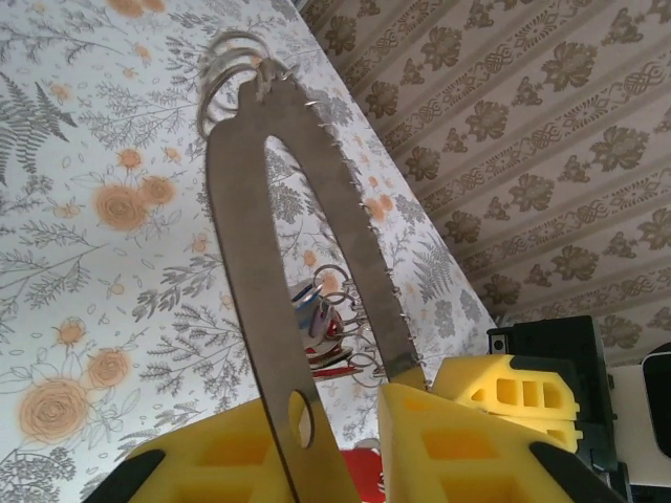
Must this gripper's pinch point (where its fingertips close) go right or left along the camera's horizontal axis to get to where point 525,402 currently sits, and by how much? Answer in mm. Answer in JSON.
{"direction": "right", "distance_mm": 79}

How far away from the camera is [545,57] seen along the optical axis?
598mm

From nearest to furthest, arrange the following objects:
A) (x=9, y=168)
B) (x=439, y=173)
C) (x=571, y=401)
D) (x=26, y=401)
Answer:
(x=571, y=401)
(x=26, y=401)
(x=9, y=168)
(x=439, y=173)

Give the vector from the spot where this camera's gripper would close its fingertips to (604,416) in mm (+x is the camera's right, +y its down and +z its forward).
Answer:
(119, 41, 90)

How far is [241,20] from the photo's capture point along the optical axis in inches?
23.72

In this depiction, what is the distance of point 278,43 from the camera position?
2.109 ft

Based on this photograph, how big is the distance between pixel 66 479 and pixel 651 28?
30.74 inches

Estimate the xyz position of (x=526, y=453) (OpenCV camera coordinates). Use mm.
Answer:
(28, 30, 61)

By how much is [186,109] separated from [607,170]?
60.1 cm

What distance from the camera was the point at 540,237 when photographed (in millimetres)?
700

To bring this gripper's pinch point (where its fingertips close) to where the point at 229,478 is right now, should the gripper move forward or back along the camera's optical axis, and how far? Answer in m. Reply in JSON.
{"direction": "back", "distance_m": 0.035}

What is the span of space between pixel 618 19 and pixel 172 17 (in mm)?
584

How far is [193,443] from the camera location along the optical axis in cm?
6.9

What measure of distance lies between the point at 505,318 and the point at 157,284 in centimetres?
64.9

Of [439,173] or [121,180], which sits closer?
[121,180]

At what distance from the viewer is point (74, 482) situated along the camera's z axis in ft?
0.897

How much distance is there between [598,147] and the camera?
0.607 m

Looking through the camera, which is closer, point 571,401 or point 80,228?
point 571,401

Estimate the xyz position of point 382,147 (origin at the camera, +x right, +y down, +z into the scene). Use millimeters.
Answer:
(77, -187, 729)

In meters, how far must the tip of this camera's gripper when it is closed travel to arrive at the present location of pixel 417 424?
0.026

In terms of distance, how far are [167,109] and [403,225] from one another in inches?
15.27

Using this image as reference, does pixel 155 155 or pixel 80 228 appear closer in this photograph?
pixel 80 228

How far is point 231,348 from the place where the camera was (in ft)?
1.271

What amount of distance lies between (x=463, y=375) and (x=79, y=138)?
0.383 m

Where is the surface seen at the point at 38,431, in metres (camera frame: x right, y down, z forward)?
(-0.202, 0.120, 0.272)

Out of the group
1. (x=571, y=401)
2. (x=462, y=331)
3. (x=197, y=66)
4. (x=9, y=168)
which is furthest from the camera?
(x=462, y=331)

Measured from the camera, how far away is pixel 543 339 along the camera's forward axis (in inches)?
8.53
